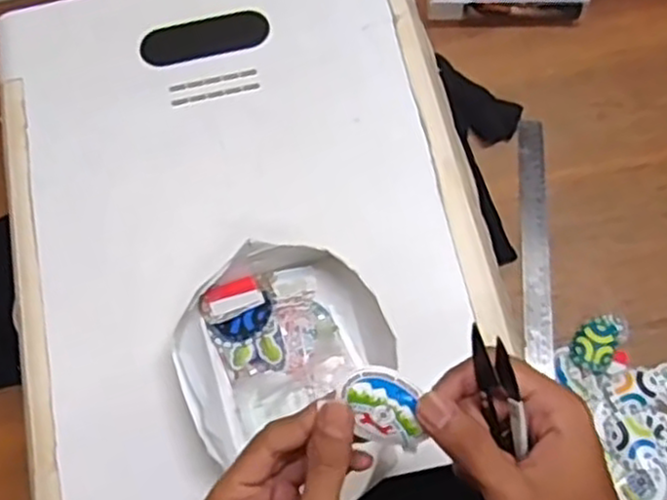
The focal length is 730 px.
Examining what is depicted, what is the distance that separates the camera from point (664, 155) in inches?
31.56

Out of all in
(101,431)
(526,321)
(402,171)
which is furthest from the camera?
(526,321)

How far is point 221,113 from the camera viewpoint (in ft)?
2.182

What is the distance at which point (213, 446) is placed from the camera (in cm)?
51.2

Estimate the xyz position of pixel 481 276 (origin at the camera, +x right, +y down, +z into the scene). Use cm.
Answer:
(12.1, 2.2, 60.5)

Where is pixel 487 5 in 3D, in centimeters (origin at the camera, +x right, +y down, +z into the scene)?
(17.8, -28.6, 86.4)

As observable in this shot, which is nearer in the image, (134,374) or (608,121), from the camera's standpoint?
(134,374)

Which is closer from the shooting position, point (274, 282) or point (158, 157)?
point (274, 282)

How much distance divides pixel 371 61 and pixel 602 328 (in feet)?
1.159

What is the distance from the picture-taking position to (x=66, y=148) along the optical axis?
0.653 metres

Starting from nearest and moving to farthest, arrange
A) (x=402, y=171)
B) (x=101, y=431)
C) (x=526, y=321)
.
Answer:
1. (x=101, y=431)
2. (x=402, y=171)
3. (x=526, y=321)

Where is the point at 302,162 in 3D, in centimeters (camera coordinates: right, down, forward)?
(-2.8, -7.8, 65.1)

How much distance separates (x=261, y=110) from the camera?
66.4 centimetres

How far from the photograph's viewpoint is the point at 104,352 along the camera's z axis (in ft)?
1.936

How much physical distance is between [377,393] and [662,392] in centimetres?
47.7

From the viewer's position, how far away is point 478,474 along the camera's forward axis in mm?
350

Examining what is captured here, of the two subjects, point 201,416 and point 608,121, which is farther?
point 608,121

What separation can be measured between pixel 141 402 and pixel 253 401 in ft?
0.311

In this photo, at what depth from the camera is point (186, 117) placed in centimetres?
66.3

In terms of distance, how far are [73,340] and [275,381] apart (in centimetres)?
17.4

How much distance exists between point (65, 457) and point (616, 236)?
58.7 centimetres

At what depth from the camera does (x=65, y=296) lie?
604 mm

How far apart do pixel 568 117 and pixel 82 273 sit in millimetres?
571
